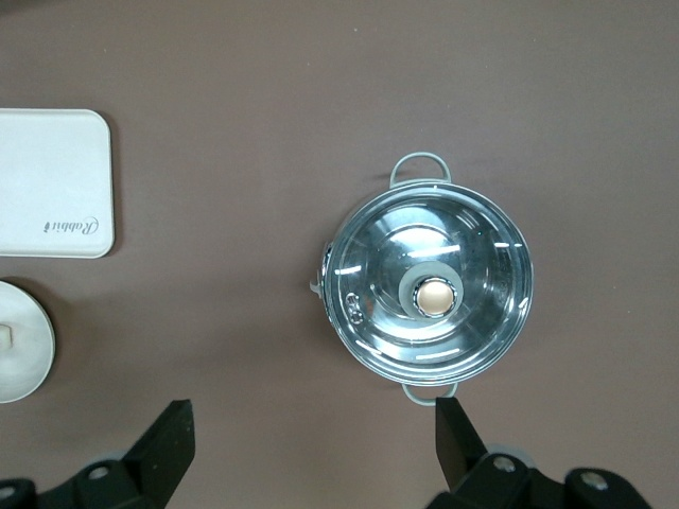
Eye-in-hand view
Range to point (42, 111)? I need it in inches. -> Approx. 23.8 inches.
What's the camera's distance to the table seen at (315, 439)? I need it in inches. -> Approx. 25.5 inches.
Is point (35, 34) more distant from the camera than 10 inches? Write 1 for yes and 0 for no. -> 1
